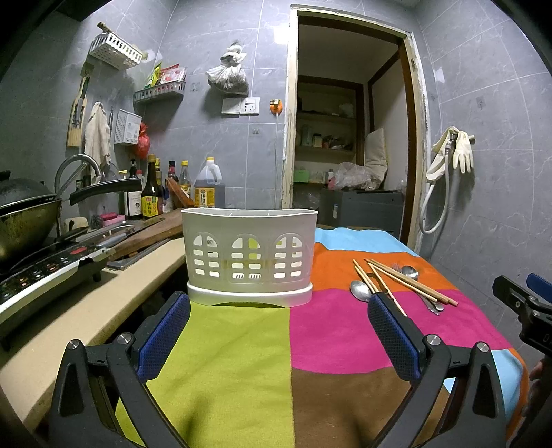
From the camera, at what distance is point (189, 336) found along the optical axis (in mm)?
203

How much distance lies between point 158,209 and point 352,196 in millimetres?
1091

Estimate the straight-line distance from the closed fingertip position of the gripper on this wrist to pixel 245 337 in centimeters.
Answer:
11.8

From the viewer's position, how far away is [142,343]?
0.062 meters

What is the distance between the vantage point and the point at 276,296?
0.898 feet

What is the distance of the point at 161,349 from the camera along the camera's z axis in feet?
0.233

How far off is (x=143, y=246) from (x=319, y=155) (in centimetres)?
202.8

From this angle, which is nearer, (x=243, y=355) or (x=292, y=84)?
(x=243, y=355)

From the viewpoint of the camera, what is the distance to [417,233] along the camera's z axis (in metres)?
0.944

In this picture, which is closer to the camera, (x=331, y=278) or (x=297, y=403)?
(x=297, y=403)

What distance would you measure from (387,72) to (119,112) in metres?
1.991

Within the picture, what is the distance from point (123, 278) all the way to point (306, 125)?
2198mm

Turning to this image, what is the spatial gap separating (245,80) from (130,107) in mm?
570

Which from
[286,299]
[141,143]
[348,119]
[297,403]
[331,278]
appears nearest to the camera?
[297,403]

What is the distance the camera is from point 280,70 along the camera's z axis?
779 millimetres

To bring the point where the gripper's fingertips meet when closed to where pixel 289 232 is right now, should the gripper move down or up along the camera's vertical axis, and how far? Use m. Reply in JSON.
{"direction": "up", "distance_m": 0.035}

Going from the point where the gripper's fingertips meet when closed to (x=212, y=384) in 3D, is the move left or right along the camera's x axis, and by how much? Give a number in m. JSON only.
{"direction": "left", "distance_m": 0.056}

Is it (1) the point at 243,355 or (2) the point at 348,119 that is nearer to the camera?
(1) the point at 243,355

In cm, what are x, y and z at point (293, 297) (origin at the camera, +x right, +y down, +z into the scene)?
(2.2, 8.8, 28.0)

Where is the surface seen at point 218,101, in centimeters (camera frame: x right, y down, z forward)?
(-27.1, -60.9, 81.7)

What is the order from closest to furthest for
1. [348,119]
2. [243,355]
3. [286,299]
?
[243,355], [286,299], [348,119]

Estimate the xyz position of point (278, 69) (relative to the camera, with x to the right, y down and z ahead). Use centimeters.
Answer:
(0.5, -76.4, 77.8)

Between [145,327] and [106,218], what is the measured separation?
860 mm

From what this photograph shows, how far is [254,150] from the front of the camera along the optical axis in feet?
2.885

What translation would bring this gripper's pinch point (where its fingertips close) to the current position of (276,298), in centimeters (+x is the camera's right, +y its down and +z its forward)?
(0.0, 5.3, 14.3)

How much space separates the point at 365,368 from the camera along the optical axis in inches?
6.56

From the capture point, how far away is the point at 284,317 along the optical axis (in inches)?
9.94
